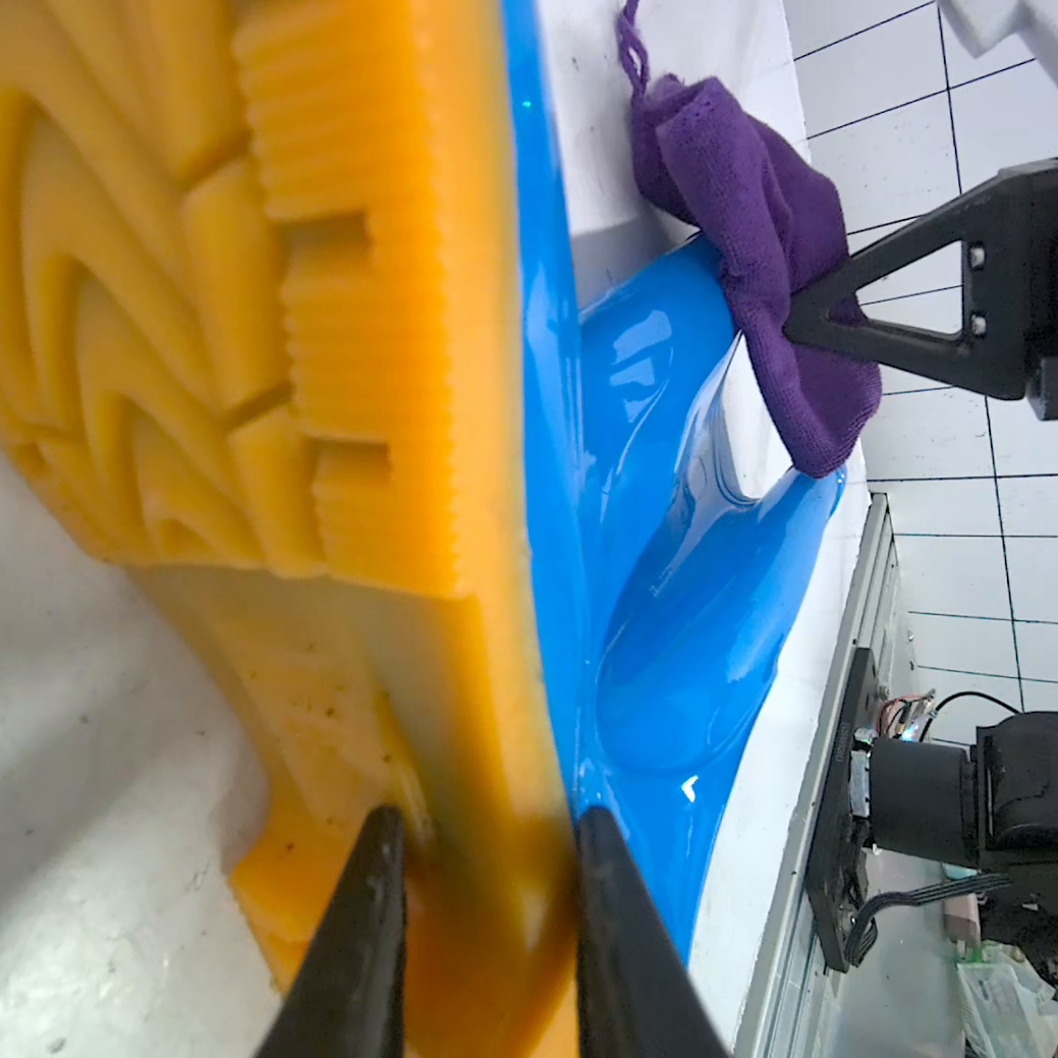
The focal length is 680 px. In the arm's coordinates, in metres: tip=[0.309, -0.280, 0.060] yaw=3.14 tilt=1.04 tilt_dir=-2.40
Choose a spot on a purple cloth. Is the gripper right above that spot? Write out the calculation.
Purple cloth: pixel (718, 169)
Going straight down, the gripper lands at: (290, 779)
Gap right in the image ≈ 0.138 m
Gap up in the image ≈ 0.152 m
Image right, in the arm's axes = (cos(yaw), sin(yaw)) = (cos(3.14), sin(3.14)) = (-1.000, 0.002)
Image up, in the arm's axes = (-sin(yaw), cos(yaw)) = (-0.002, -1.000)
Move = gap right · image right + gap up · image up = 0.138 · (-1.000, 0.002) + 0.152 · (-0.002, -1.000) = (-0.138, -0.152) m
Target = tip + move = (0.309, -0.280) + (-0.138, -0.152) = (0.171, -0.432) m
Distance to move = √((-0.138)² + (-0.152)²) = 0.205 m
Lined up (within 0.02 m)? 0.205 ≥ 0.02, so no
